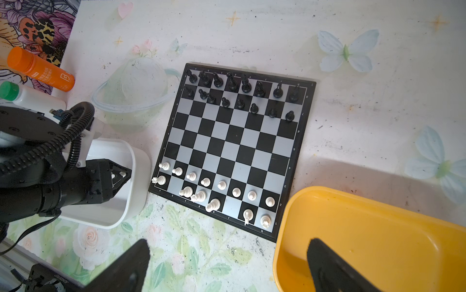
Query: Quick one: the board at (x=238, y=147) wider than 350 millimeters?
1) Yes
2) No
Result: 2) No
Query: which direction does the yellow tray at (x=405, y=248) need to be dragged to reach the orange bottle, right or left?
1) left
2) right
Result: 1) left
Query: In the photo, does the board at (x=238, y=147) lie right or left of the orange bottle?
1) right
2) left
Result: 1) right
Query: Compared with the yellow tray at (x=405, y=248), is the orange bottle closer to the camera or farther from it?
1) closer
2) farther
Result: 2) farther
Query: I need the black chessmen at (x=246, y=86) at the orange bottle. Do I move it left or right in the picture?
1) right
2) left
Result: 2) left
Query: In this photo, would you say the board at (x=238, y=147) is down or up from the black chessmen?
1) up
2) down
Result: 2) down
